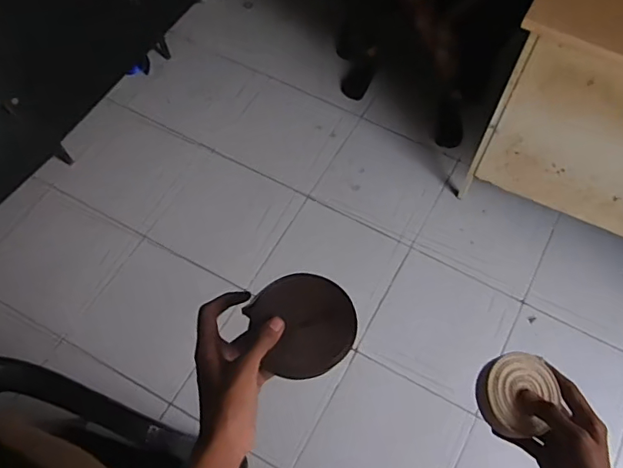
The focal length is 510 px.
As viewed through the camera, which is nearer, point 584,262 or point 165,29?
point 584,262

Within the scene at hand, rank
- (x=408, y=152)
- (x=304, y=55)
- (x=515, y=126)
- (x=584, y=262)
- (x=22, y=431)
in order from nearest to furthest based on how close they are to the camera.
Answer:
(x=22, y=431), (x=515, y=126), (x=584, y=262), (x=408, y=152), (x=304, y=55)

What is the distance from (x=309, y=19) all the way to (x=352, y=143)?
2.138ft

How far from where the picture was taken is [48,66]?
1.572 m

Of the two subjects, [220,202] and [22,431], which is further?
[220,202]

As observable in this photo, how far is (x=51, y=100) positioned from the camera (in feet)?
5.366

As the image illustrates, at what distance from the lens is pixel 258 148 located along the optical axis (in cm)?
182.1

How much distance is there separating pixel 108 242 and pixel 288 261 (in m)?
0.606

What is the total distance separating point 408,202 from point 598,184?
0.588 m

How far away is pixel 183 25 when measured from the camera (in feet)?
6.841

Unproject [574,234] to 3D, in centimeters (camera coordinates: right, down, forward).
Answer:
(85.9, 0.1, 161.7)

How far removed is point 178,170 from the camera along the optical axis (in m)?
1.793

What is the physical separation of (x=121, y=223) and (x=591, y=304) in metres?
1.577

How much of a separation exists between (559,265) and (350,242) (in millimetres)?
694

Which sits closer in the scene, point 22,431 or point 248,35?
point 22,431

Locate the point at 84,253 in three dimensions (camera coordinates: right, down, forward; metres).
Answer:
(-0.749, 0.067, 1.740)

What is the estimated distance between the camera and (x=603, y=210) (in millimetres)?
1464

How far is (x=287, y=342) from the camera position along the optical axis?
0.470 m

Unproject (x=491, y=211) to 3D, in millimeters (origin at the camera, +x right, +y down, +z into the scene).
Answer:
(604, -76, 1688)

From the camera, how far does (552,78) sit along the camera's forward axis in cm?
121.7

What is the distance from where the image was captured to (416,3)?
1.615 meters

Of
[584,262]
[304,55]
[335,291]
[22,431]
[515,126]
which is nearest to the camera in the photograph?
[335,291]

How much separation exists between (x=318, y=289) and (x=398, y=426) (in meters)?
1.105
